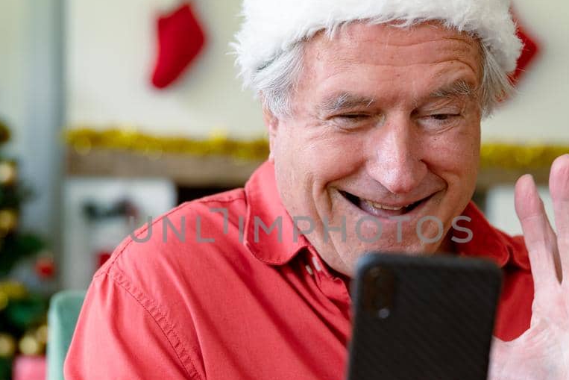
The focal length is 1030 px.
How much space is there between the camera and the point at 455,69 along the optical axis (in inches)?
40.4

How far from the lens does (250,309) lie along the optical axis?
102 cm

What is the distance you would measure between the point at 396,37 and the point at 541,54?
131 inches

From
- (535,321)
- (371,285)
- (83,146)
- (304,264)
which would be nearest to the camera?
(371,285)

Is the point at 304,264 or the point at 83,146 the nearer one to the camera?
the point at 304,264

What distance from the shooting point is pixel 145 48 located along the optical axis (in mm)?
3840

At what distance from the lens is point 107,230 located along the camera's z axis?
12.6 feet

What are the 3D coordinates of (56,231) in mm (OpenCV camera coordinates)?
(-931, 171, 4217)

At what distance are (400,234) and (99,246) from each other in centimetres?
292

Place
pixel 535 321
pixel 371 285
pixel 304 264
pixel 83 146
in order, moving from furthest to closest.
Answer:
pixel 83 146 → pixel 304 264 → pixel 535 321 → pixel 371 285

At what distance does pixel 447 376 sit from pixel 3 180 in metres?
2.64

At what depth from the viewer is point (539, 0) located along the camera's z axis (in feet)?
13.8

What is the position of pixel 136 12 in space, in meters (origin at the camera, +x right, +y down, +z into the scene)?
(-0.55, -0.66, 3.86)

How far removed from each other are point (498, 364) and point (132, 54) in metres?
3.11

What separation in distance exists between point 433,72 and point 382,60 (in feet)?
0.17

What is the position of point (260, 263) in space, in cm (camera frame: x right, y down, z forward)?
(-2, 8, 107)

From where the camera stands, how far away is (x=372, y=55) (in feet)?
3.30

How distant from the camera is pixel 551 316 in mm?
903

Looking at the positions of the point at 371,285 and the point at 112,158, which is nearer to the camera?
the point at 371,285

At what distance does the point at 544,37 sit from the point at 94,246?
6.50 ft

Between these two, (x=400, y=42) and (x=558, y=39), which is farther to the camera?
(x=558, y=39)

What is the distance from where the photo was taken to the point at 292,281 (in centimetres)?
107

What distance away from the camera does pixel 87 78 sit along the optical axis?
380cm
